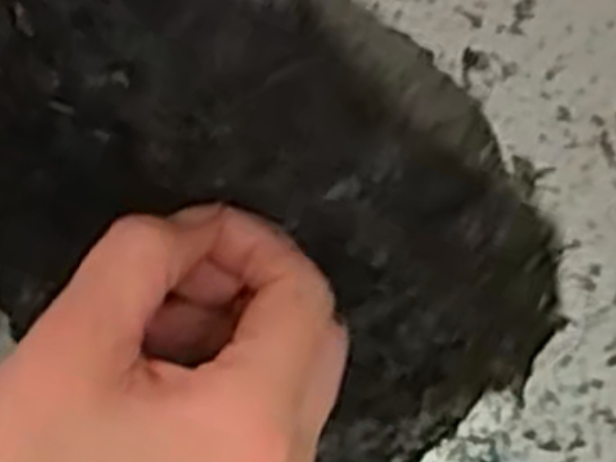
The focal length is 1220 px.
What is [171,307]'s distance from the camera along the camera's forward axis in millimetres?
315

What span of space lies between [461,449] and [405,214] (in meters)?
0.364

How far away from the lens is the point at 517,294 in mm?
273

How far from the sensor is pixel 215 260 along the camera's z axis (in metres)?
0.309

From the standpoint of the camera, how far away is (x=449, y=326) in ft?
0.977

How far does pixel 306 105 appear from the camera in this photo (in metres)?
0.257

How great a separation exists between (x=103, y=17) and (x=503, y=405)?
397mm

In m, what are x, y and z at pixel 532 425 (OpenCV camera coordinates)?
(0.108, 0.094, 0.618)

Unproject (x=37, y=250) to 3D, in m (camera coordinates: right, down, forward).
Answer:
(-0.081, 0.006, 0.363)

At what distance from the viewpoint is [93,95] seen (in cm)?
29.5

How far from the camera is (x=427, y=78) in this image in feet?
0.789

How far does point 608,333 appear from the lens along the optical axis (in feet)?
2.057

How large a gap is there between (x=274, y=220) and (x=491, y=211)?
0.068m

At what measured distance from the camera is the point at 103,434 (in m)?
0.260

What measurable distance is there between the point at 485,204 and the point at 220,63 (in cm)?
6.3

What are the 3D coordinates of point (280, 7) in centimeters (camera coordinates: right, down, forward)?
(-0.5, -4.4, 24.1)

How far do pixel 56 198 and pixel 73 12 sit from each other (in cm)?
8.1
